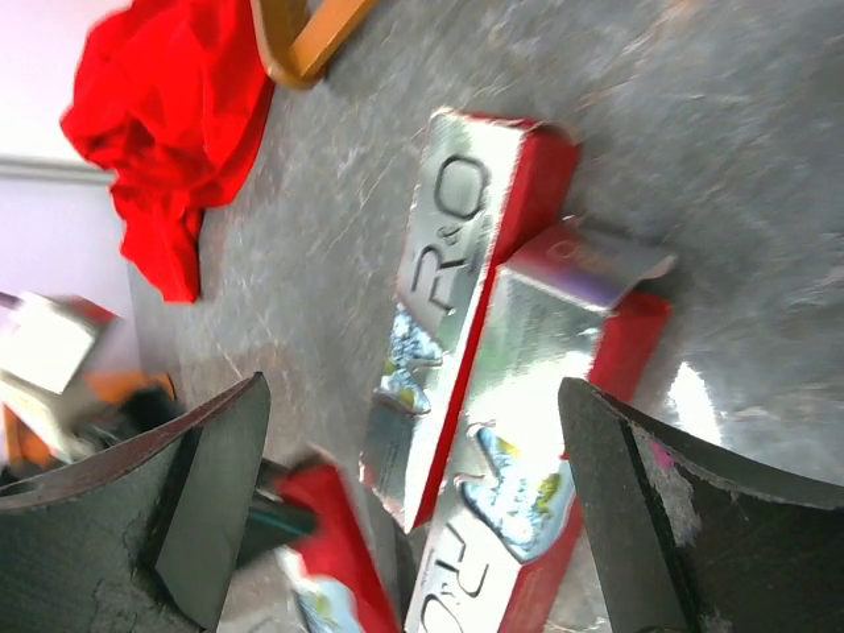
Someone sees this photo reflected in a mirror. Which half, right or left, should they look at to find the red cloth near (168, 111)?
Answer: right
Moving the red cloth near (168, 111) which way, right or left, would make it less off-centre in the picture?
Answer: right
